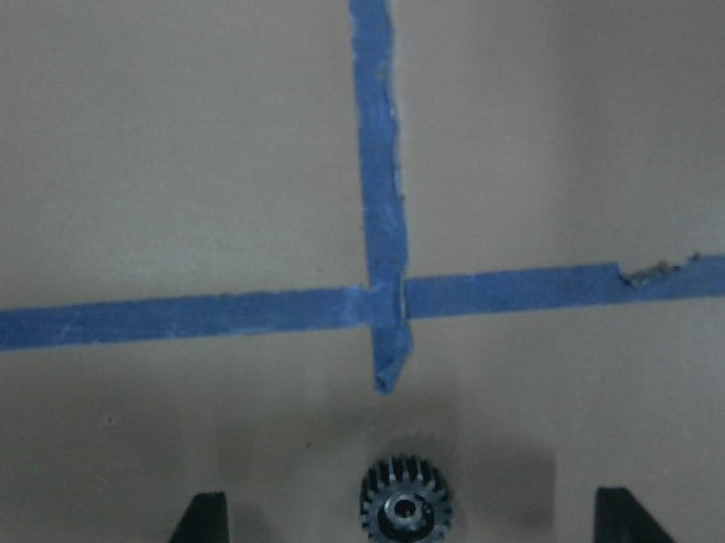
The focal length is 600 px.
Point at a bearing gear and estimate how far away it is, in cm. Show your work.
Location: (404, 500)
Edge pixels: (361, 505), (450, 505)
Apparent size = 450 - 361 = 89 px
True size ~ 2.1 cm
Depth = focal length * true size / apparent size = 600 * 2.1 / 89 = 14.2 cm
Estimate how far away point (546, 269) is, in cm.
14.3
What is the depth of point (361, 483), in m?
0.151
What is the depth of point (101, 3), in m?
0.133
